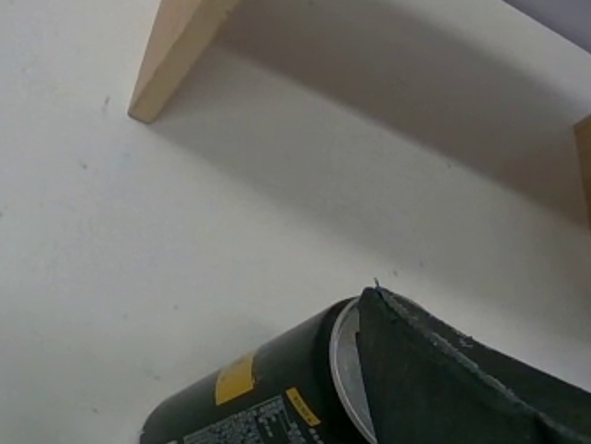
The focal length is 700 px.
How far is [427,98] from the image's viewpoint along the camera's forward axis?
0.55 m

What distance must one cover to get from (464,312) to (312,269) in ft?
0.38

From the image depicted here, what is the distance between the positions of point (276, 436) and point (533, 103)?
48.7cm

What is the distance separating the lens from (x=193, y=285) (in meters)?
0.36

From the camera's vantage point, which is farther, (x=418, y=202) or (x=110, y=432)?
(x=418, y=202)

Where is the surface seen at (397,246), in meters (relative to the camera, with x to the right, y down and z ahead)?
(0.064, 0.016, 0.461)

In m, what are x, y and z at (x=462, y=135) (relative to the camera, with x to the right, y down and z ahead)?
(0.125, -0.066, 0.552)

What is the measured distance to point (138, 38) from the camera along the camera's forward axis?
415 mm

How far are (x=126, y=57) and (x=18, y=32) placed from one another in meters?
0.07

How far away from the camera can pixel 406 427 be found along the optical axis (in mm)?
121

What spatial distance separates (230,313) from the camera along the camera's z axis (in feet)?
1.21

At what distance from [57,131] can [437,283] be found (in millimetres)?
259

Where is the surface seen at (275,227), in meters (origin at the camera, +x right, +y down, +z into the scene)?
(-0.013, 0.003, 0.411)

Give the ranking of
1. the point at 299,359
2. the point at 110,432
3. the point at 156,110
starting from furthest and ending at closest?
the point at 156,110 → the point at 110,432 → the point at 299,359

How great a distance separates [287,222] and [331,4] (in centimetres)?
20.5

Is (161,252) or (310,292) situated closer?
(161,252)

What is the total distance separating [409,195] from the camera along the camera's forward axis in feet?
1.60

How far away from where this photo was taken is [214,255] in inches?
14.92

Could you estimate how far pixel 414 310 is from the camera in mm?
132

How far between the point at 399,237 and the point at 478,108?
0.17 m

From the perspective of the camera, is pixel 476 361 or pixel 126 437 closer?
pixel 476 361

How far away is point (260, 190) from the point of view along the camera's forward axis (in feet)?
1.37

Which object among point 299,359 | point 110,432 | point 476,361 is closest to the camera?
point 476,361
